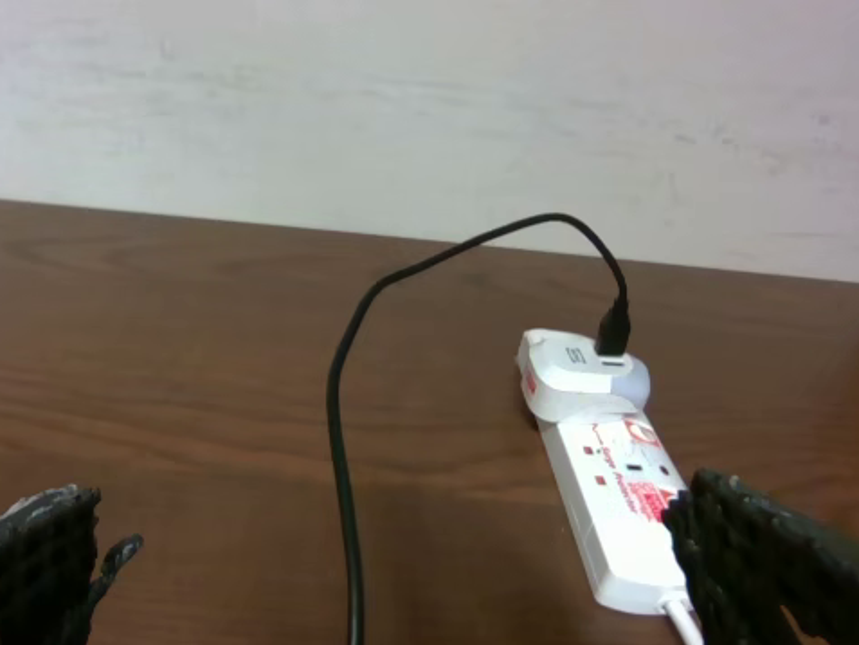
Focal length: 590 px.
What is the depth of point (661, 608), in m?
0.264
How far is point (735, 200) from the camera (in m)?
0.594
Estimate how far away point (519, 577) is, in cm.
28.0
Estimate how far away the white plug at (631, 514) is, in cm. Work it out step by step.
Real size ≈ 16.0 cm
Edges: (568, 334), (666, 613)
Apparent size = sqrt((666 - 568)^2 + (613 - 334)^2) = 296 px
Depth = focal length * real size / apparent size = 590 * 16.0 / 296 = 31.9 cm
